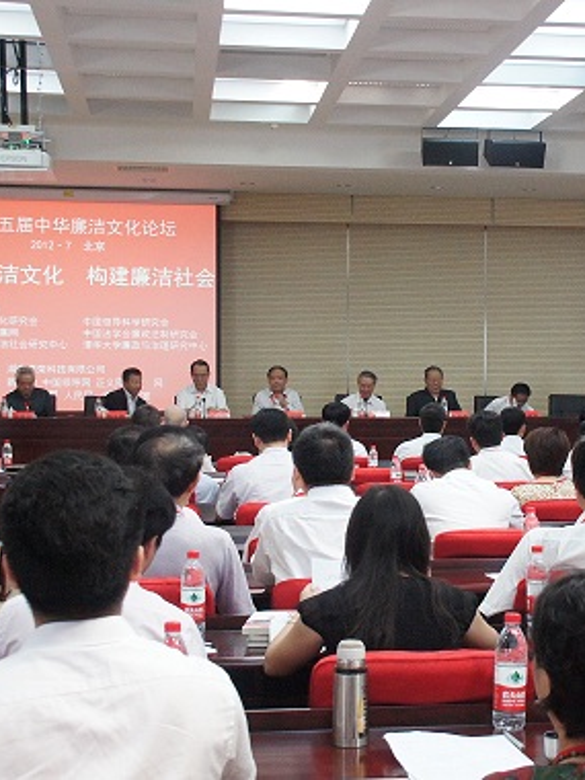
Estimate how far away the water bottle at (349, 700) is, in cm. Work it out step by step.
Opposite edges: (350, 638), (349, 749)
True size ≈ 20.7 cm
Size in pixels = sqrt((350 - 349)^2 + (749 - 638)^2) = 111 px
Focal length ≈ 1460 px
Distance from the camera = focal length * true size / size in pixels = 1460 * 20.7 / 111 = 272.3 cm
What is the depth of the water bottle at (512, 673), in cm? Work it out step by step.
Opposite edges: (513, 611), (509, 733)
True size ≈ 24.5 cm
Size in pixels = sqrt((513 - 509)^2 + (733 - 611)^2) = 122 px
Distance from the camera = focal length * true size / size in pixels = 1460 * 24.5 / 122 = 293.2 cm
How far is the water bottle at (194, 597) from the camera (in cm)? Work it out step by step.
Opposite edges: (199, 552), (199, 630)
True size ≈ 21.2 cm
Size in pixels = 630 - 552 = 78 px
Distance from the camera = focal length * true size / size in pixels = 1460 * 21.2 / 78 = 396.8 cm
